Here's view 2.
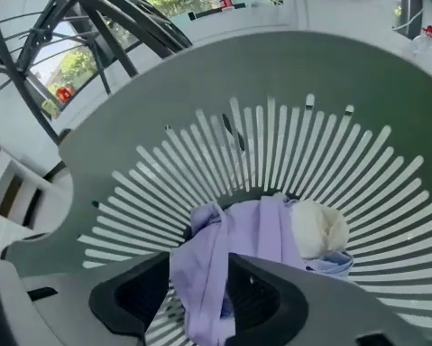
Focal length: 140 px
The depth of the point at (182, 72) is 10 centimeters.
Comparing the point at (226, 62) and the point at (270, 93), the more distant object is the point at (270, 93).
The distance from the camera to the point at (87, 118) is 8 centimeters.
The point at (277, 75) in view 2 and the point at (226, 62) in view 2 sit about 5 centimeters from each other.
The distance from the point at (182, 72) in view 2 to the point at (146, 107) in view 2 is 5 centimeters.
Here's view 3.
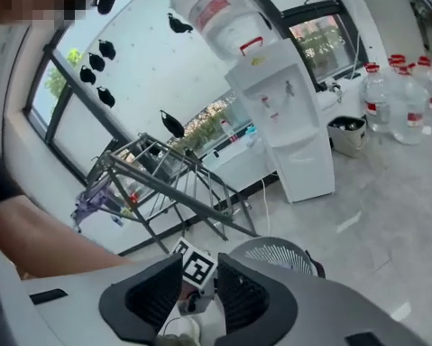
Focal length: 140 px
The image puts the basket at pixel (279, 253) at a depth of 47 centimeters.
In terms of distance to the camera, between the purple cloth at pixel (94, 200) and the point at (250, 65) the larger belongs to the purple cloth at pixel (94, 200).
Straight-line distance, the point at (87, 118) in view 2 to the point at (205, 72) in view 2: 11 centimeters.
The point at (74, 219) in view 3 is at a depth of 54 centimeters.
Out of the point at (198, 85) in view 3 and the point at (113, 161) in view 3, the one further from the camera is the point at (198, 85) in view 3.
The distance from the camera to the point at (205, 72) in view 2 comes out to 11 centimeters.
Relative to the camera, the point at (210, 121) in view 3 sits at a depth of 121 centimeters.
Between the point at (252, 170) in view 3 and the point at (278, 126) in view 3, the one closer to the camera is the point at (278, 126) in view 3.
